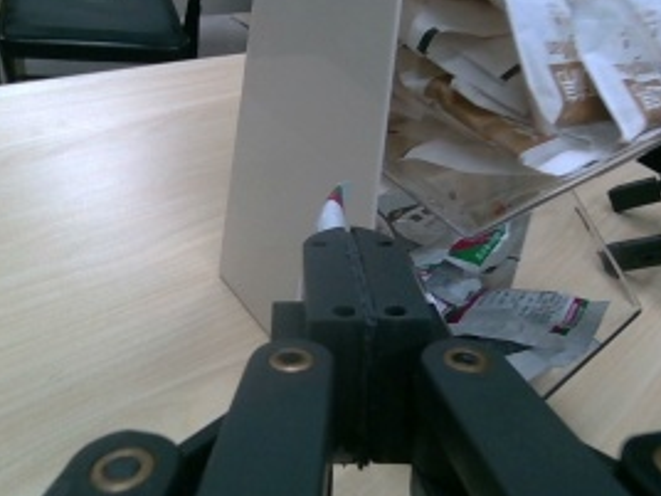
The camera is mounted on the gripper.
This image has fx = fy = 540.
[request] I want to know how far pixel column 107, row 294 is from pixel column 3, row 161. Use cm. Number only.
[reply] 14.6
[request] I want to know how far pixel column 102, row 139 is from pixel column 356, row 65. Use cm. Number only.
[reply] 28.3
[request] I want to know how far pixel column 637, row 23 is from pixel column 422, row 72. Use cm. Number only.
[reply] 7.1
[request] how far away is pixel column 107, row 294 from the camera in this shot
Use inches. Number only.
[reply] 11.8
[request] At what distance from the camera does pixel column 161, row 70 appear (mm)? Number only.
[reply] 506
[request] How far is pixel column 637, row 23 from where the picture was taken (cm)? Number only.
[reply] 18.2
